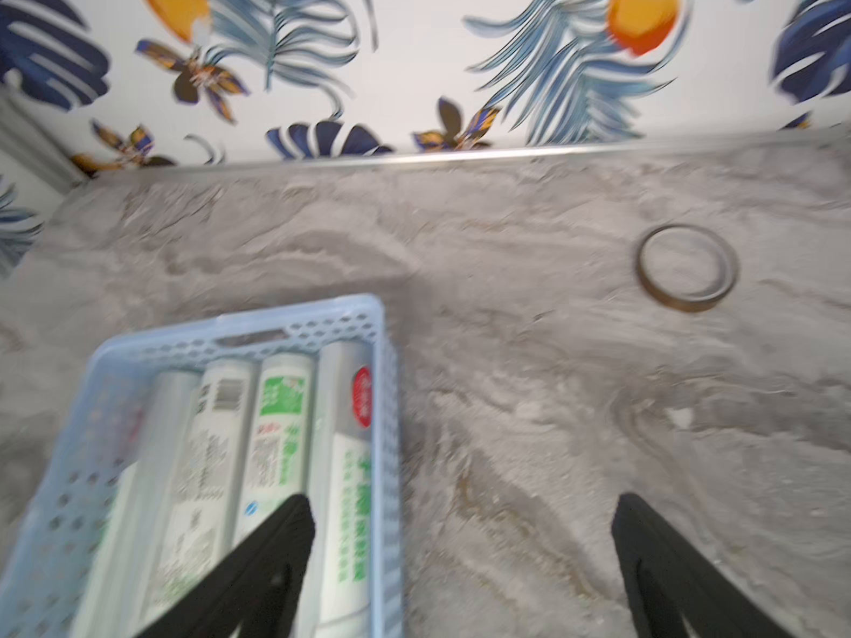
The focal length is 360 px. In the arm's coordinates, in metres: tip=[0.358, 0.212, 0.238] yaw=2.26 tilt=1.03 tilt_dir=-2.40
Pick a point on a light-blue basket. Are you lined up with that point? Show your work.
Light-blue basket: pixel (301, 316)
Spot straight below the gripper: (496, 541)
Offset right in the picture ≈ -0.167 m
Offset up in the picture ≈ 0.161 m
Picture right, in the arm's axes = (cos(yaw), sin(yaw)) = (cos(2.26), sin(2.26)) = (-0.636, 0.772)
Picture up, in the arm's axes = (-sin(yaw), cos(yaw)) = (-0.772, -0.636)
Move = offset right × picture right + offset up × picture up = -0.167 × (-0.636, 0.772) + 0.161 × (-0.772, -0.636) = (-0.018, -0.231) m
New position = tip + move = (0.358, 0.212) + (-0.018, -0.231) = (0.340, -0.019) m
Length of the move = √((-0.018)² + (-0.231)²) = 0.232 m
Lined up (within 0.02 m)? 0.232 ≥ 0.02, so no
